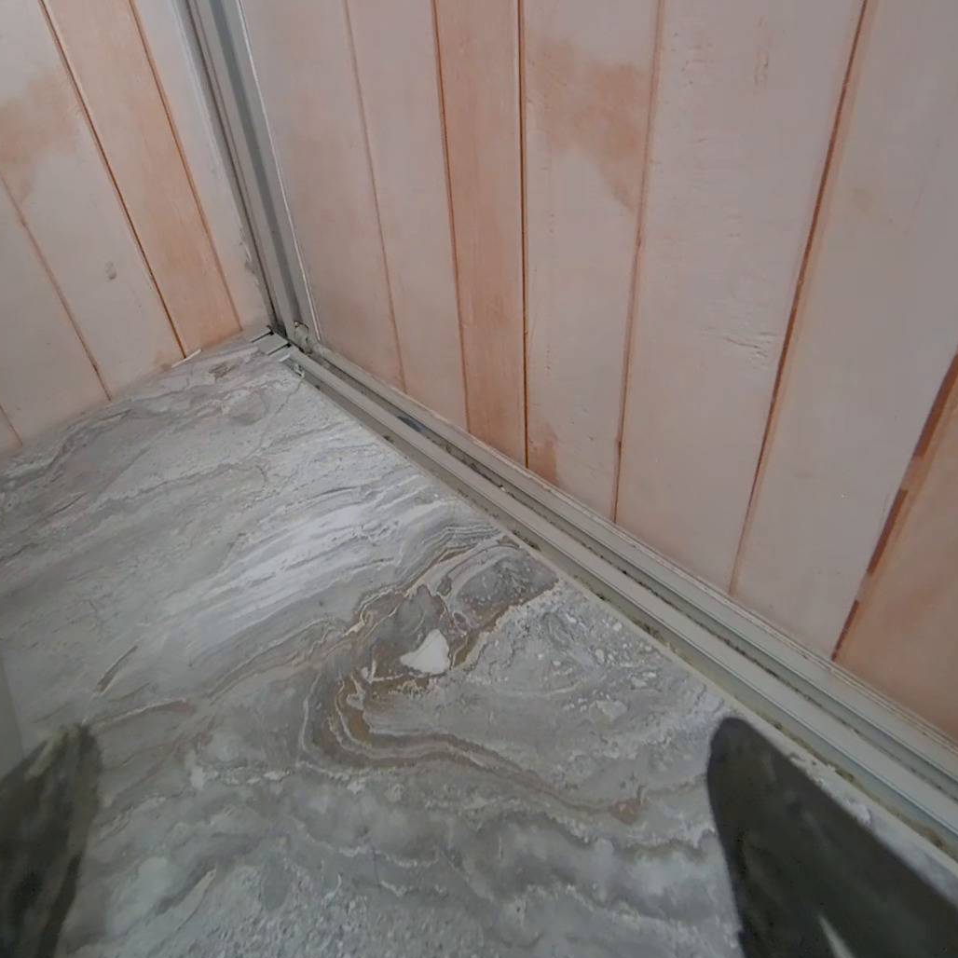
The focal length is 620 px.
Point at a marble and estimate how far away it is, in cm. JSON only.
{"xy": [405, 749], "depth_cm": 24.2}
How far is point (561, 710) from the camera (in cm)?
24.4
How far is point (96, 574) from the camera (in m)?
0.34
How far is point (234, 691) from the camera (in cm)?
27.3
